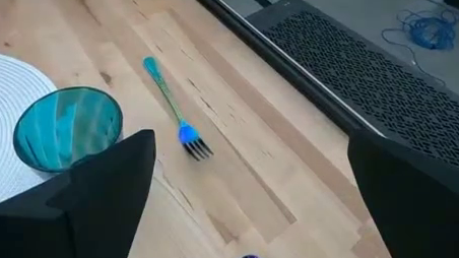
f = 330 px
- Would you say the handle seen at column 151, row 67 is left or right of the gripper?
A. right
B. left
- B.
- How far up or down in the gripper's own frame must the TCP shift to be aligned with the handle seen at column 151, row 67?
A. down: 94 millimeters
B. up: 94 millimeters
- A.
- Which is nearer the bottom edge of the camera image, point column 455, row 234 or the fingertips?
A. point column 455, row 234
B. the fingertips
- A.
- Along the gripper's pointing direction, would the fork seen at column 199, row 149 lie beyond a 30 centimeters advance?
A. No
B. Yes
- A.
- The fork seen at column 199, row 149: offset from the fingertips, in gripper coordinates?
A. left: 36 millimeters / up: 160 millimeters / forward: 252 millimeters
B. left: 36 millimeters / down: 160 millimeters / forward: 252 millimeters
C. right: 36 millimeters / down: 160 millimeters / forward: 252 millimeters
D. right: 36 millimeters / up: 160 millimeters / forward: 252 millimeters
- B.
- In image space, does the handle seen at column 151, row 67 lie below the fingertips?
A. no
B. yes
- A.
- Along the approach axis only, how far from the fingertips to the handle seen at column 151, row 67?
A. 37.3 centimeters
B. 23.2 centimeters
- A.
